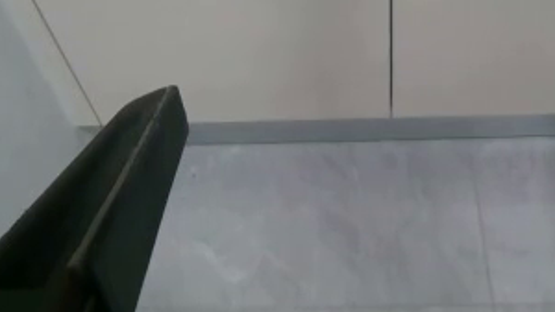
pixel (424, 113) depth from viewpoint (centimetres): 86.7
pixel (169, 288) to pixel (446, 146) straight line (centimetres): 49.0
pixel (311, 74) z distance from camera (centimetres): 82.3
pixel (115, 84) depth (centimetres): 87.1
